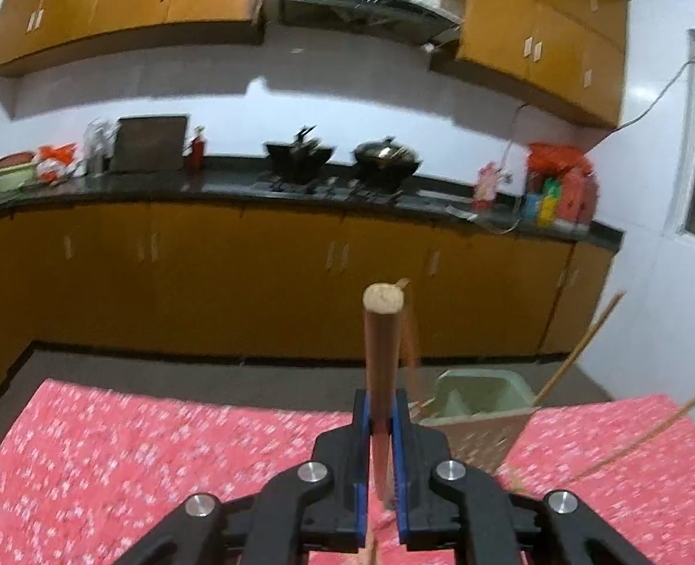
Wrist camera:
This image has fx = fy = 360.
How far off is point x=157, y=393 from whoever took this picture? Measure in cm. Leave out the unit. 128
Is it point x=562, y=400 or point x=514, y=362 that's farther from the camera? point x=514, y=362
Out of point x=448, y=416 and point x=434, y=101, which one is the farther away? point x=434, y=101
How far back from the lens is point x=668, y=451? Measure in cm. Leave out the unit. 40
is the camera less than 100 cm away from point x=198, y=284 No
Using depth, how far is point x=668, y=451 from point x=514, y=362? Measure in cm. Leave out the unit. 148
